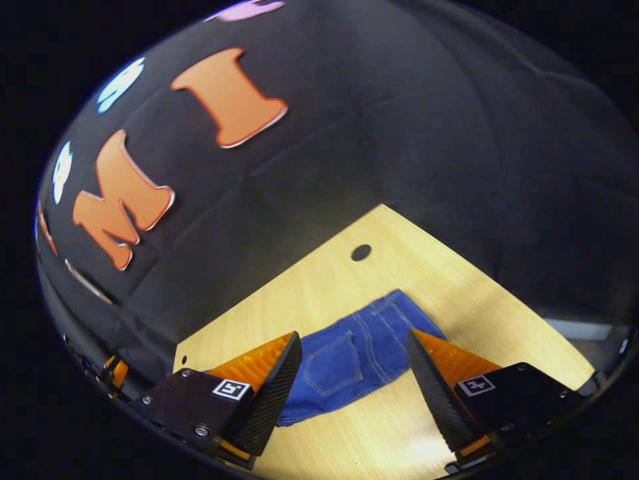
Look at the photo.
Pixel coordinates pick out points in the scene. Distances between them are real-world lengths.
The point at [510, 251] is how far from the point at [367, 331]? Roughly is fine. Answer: 0.36 m.
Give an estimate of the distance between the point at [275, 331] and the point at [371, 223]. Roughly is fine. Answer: 0.31 m.
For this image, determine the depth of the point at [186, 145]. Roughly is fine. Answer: 0.26 m.
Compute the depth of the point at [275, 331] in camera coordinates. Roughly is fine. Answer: 0.35 m.
